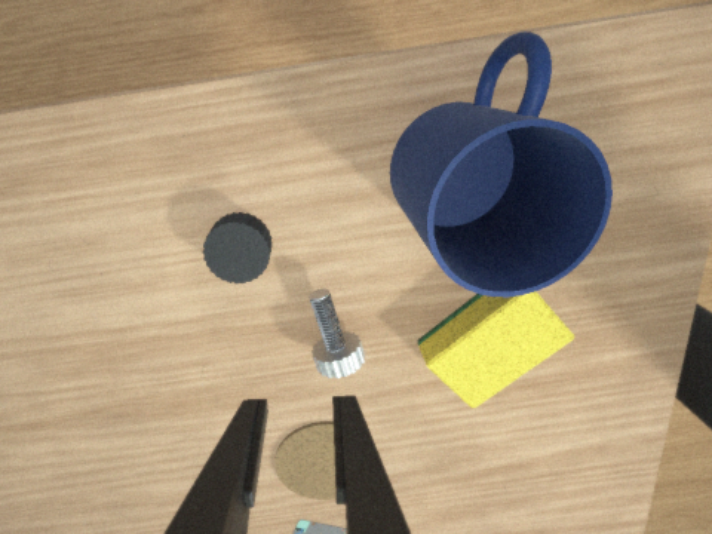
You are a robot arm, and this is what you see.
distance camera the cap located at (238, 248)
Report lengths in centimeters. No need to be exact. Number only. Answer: 29
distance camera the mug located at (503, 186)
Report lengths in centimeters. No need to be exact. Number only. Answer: 32
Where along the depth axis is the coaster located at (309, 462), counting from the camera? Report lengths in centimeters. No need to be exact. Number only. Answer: 40
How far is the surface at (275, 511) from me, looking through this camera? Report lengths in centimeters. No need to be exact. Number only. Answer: 43
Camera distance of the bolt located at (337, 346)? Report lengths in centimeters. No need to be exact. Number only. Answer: 33
